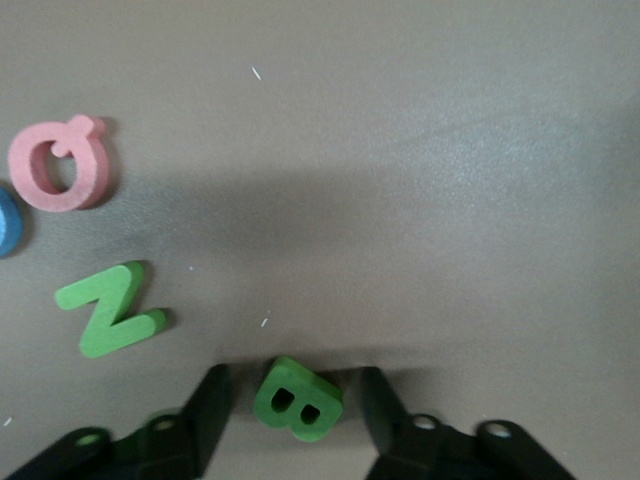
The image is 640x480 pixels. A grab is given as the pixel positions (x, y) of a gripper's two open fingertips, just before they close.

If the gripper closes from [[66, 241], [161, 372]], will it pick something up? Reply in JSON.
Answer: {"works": true}

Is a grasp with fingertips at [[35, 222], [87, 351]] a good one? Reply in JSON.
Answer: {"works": false, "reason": "slips"}

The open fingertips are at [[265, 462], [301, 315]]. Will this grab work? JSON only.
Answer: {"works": true}

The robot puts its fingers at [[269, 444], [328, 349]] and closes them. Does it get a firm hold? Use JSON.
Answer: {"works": true}

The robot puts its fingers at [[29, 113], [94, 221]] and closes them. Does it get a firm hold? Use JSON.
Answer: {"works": true}

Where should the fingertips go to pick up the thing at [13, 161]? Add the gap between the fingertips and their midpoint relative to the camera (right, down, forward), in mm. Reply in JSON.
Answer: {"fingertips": [[62, 86], [62, 240]], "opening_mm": 57, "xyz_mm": [-97, -28, 143]}

